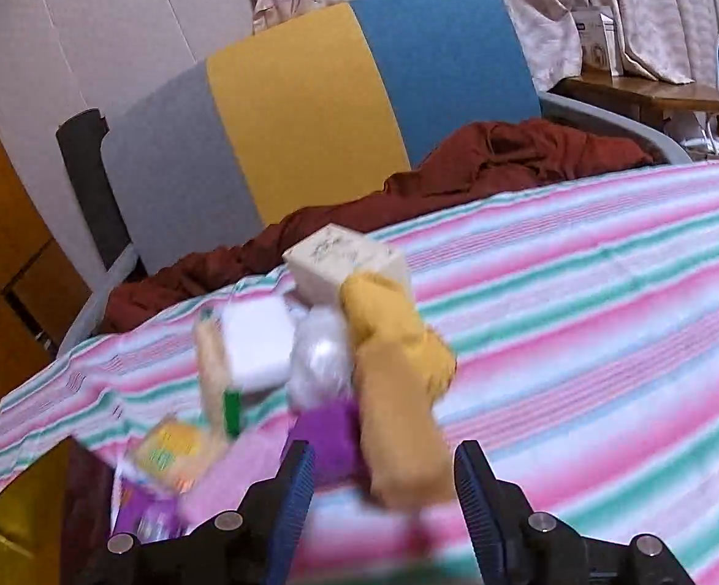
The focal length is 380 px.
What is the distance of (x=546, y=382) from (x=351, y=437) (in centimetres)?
11.9

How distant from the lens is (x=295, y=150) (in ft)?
2.74

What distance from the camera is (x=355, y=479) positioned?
0.19 m

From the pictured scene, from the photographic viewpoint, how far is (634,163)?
0.46 m

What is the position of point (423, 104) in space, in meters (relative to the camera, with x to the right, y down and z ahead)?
(0.140, -0.447, 0.799)

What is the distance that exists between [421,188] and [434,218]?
0.442ft

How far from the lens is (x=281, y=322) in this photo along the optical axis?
29.1 centimetres

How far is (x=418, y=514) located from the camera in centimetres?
16.1

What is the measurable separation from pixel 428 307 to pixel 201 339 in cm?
17.3

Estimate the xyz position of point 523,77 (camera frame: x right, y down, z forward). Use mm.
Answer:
(395, -562, 781)

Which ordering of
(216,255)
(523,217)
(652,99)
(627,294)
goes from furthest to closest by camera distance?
1. (652,99)
2. (216,255)
3. (523,217)
4. (627,294)

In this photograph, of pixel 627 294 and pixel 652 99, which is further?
pixel 652 99

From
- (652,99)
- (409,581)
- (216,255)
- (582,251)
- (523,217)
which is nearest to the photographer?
(409,581)

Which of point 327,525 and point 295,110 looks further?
point 295,110

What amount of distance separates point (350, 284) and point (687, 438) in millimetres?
212

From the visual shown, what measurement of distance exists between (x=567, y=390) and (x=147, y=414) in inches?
13.09

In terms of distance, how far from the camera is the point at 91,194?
92.0 cm

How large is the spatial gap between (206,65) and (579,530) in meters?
1.06

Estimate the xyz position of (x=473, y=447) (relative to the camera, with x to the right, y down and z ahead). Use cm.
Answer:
(3.4, 4.6, 10.2)

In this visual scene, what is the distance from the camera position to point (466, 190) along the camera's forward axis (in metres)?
0.44

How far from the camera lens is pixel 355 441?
0.17 meters

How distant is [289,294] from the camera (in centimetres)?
35.6

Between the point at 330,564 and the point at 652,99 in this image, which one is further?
the point at 652,99
